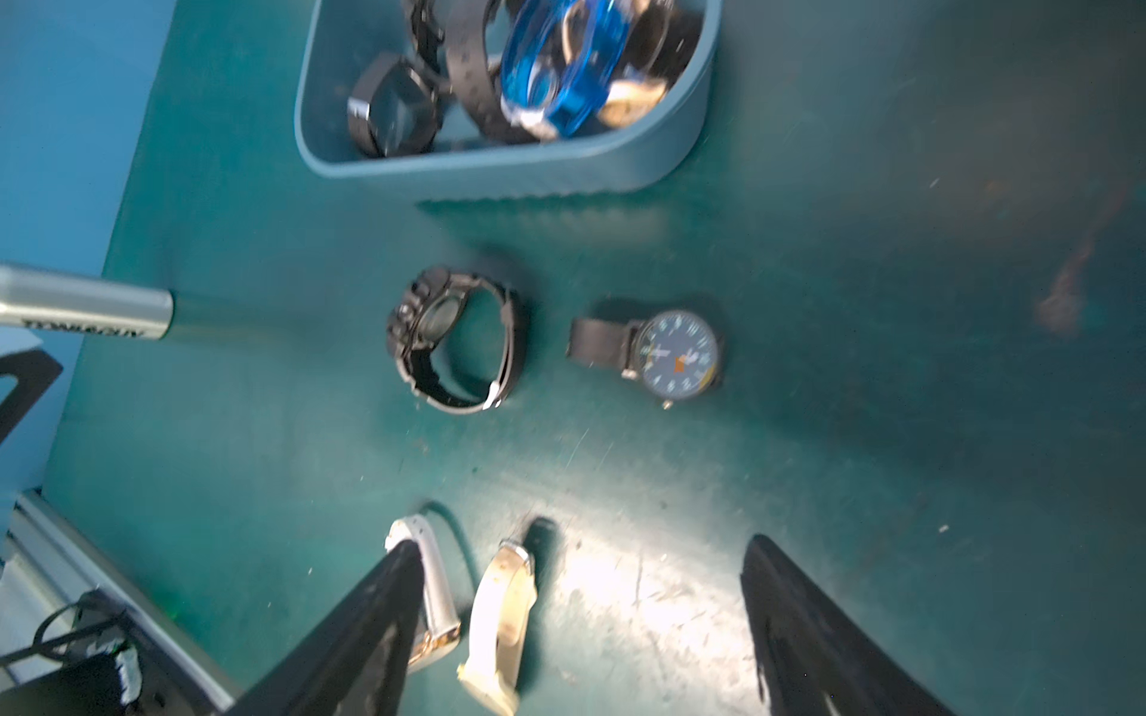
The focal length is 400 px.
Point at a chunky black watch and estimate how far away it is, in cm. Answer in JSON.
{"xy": [458, 340], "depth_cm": 25.6}
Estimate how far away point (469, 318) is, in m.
0.26
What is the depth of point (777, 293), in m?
0.19
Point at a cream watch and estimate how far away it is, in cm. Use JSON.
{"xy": [499, 614], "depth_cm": 18.6}
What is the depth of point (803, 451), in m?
0.18
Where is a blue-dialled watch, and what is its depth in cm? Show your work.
Position in the image: (676, 354)
Opposite edges: (589, 316), (719, 376)
Apparent size = sqrt((719 - 589)**2 + (376 - 316)**2) = 143 px
Actual size ~ 6.7 cm
Distance = focal length * actual size / apparent size = 400 * 6.7 / 143 = 18.7 cm
